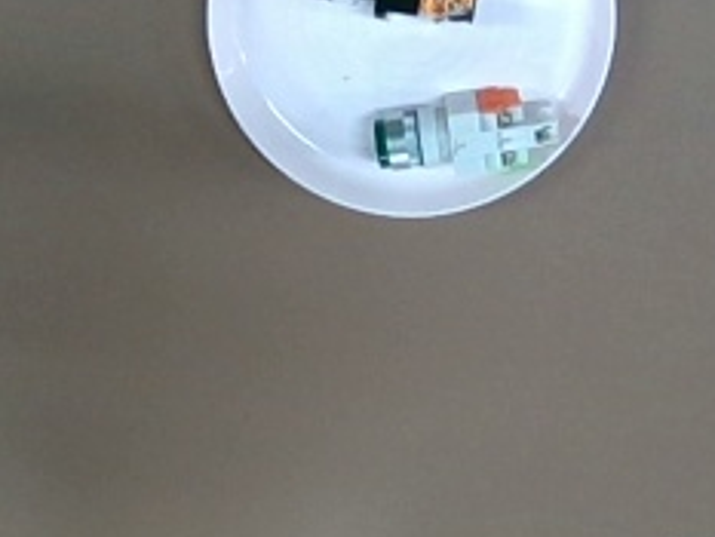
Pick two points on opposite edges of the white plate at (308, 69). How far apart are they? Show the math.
Actual size ~ 18.4 cm
Opposite edges: (210, 16), (615, 16)
Size in pixels = 615 - 210 = 405 px
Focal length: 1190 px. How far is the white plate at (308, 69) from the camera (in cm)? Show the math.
Depth = focal length * actual size / size in pixels = 1190 * 18.4 / 405 = 54.1 cm
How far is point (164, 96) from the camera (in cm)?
56.6
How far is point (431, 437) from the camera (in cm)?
61.6
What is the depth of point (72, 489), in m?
0.630
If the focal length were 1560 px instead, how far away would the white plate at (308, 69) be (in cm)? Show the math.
Depth = focal length * actual size / size in pixels = 1560 * 18.4 / 405 = 70.9 cm
